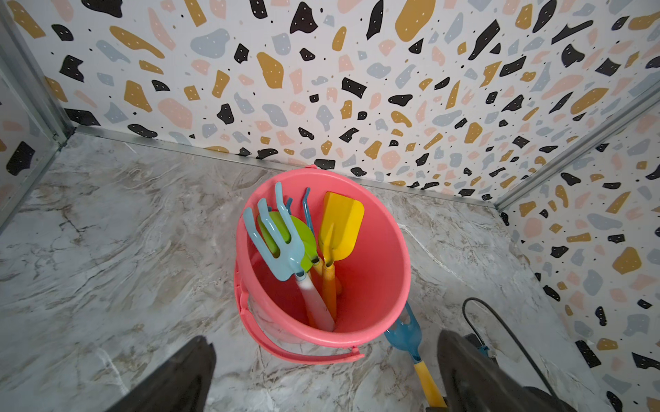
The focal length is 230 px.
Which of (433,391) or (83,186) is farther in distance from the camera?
(83,186)

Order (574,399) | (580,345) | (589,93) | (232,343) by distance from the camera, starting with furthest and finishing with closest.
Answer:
1. (580,345)
2. (589,93)
3. (574,399)
4. (232,343)

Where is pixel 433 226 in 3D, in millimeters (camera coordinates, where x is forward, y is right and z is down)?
(614, 285, 30)

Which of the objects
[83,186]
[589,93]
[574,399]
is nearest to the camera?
[83,186]

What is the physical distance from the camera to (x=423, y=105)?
497mm

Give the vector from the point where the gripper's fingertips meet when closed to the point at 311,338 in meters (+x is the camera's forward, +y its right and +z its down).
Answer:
(0.109, -0.013, 0.052)

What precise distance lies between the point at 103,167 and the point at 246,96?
276mm

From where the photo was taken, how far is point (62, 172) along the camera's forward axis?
0.378 metres

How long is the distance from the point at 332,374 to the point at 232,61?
50.5 cm

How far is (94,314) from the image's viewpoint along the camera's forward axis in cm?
29.9

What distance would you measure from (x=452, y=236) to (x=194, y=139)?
0.667m

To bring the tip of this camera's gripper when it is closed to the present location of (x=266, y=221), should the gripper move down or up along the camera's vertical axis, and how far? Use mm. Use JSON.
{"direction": "up", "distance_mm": 43}

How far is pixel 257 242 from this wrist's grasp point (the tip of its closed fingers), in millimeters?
167

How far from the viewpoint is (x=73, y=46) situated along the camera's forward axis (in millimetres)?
355

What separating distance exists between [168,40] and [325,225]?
0.367m

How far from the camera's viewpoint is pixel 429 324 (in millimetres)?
456

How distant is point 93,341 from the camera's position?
28.6 cm

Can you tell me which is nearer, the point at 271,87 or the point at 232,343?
the point at 232,343

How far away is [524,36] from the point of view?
0.413 m

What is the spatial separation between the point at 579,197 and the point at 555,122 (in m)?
0.224

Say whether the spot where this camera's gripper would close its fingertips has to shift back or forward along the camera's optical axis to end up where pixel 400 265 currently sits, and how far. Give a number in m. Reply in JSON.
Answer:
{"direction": "forward", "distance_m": 0.195}

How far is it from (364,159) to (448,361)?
1.789ft

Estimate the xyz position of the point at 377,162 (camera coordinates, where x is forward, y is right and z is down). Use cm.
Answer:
(60.9, 13.6, -12.8)

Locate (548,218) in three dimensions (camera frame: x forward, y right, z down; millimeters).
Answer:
(693, 666, 11)

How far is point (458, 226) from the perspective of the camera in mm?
654

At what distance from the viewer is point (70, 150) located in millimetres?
401
